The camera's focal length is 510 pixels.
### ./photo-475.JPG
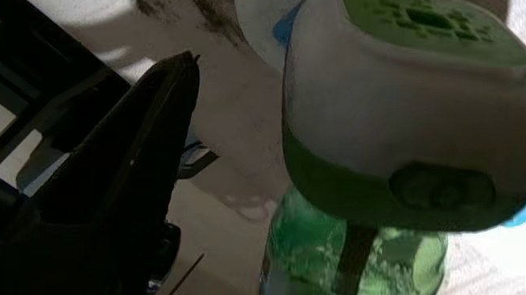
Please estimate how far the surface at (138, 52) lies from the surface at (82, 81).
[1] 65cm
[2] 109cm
[1]
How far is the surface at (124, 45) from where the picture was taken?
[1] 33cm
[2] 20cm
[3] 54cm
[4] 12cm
[2]
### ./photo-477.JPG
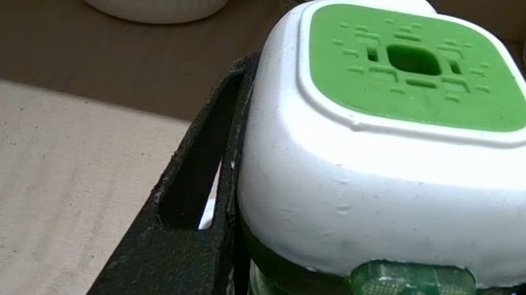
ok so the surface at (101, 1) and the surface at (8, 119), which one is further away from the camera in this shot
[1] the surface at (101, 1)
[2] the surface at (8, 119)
[1]
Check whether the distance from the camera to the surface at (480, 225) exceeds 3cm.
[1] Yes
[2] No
[1]
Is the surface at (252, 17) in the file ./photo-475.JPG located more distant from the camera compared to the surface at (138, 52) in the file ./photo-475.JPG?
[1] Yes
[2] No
[2]
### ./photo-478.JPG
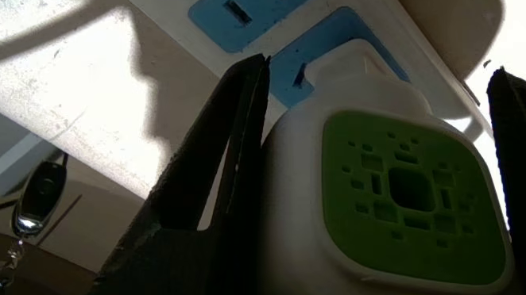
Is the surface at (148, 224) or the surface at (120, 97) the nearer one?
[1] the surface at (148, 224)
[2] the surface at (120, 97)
[1]
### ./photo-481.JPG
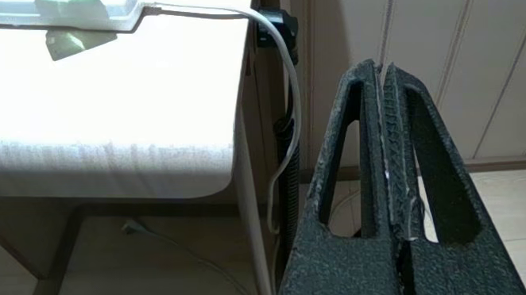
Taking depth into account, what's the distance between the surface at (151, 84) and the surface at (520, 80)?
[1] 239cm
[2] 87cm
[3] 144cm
[2]
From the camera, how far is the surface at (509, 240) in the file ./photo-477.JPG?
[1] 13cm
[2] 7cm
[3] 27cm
[2]
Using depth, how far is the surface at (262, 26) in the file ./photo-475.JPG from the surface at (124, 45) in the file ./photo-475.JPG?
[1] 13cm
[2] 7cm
[2]
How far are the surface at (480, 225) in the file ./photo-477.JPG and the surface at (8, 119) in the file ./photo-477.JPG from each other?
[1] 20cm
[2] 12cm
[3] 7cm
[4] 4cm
[1]
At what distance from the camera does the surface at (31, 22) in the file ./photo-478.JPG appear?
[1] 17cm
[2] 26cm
[1]
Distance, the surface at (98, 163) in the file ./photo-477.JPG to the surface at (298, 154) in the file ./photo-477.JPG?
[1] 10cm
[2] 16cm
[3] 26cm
[2]
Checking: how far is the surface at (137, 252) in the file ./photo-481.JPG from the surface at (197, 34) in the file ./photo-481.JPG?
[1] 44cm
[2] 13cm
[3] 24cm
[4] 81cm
[4]
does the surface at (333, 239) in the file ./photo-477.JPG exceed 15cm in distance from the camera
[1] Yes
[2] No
[2]
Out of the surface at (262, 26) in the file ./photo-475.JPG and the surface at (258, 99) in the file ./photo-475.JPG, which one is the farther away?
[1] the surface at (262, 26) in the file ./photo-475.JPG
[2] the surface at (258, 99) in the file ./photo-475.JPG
[2]
